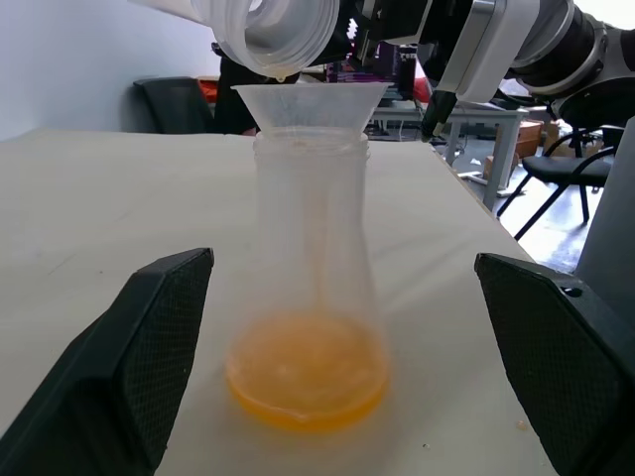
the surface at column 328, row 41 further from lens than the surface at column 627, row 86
nope
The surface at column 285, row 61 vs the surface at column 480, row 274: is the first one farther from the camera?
yep
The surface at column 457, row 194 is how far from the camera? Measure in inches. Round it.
20 inches
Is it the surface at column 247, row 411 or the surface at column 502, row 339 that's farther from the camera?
the surface at column 247, row 411
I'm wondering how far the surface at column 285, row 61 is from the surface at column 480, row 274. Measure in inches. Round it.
5 inches
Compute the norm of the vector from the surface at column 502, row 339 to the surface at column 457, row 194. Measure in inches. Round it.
18 inches
